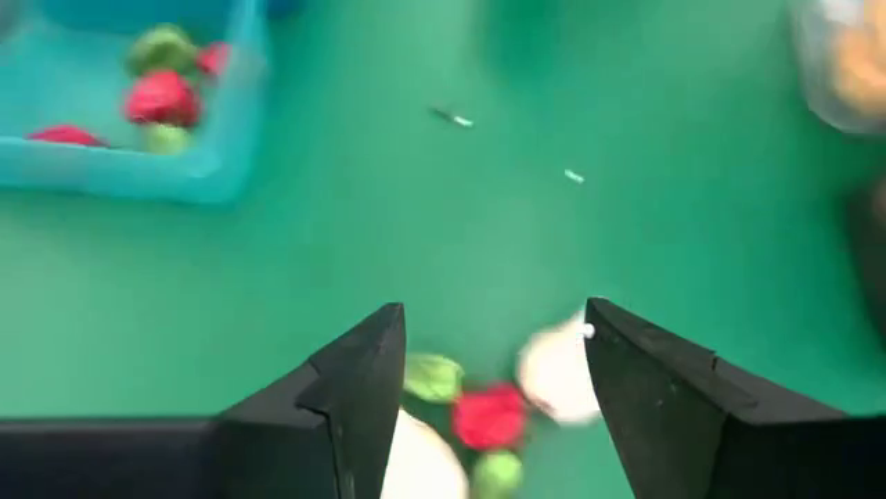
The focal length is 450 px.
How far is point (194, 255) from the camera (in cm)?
24.8
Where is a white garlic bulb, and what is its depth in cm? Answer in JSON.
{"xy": [551, 368], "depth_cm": 21.7}
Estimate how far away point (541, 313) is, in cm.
25.1
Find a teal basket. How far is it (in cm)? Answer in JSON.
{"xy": [65, 36], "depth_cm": 28.1}
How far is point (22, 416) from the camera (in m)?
0.215
